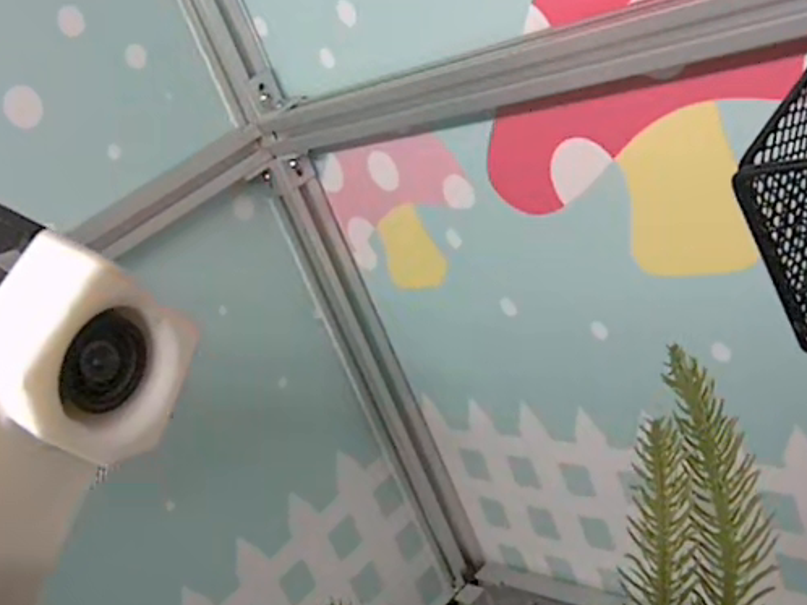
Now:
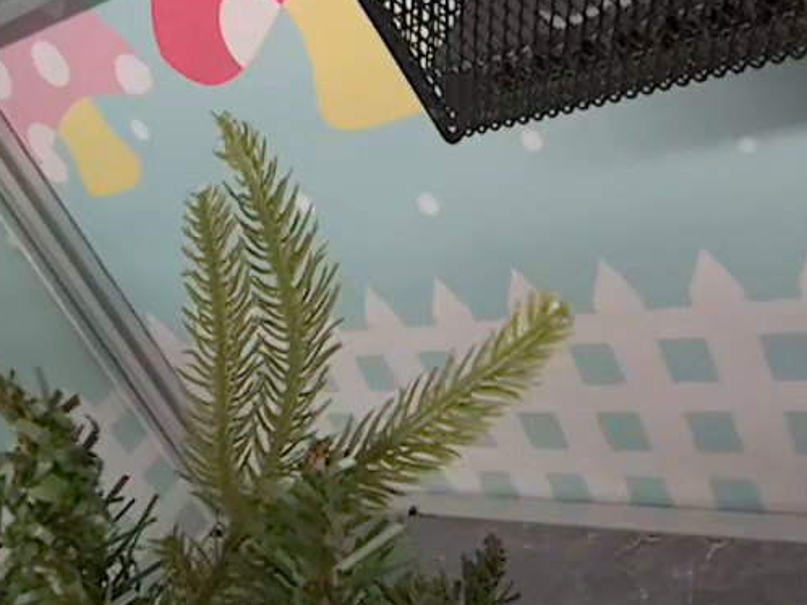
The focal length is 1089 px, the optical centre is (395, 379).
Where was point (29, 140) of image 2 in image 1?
[349, 230]
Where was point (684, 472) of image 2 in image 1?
out of view
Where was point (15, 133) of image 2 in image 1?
[337, 223]
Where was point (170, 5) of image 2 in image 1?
[507, 142]
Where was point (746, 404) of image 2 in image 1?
out of view
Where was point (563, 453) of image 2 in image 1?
out of view
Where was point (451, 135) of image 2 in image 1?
out of view
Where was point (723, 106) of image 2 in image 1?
out of view
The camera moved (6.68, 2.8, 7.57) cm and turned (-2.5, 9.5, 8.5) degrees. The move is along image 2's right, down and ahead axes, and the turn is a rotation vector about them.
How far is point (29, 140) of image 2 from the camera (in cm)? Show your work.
Match in image 1: (349, 230)
Lens distortion: small, but non-square pixels can throw off triangulation
Depth ≈ 82.6 cm
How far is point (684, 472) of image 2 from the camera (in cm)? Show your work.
Match in image 1: out of view, so can't triangulate
Depth ≈ 67.7 cm
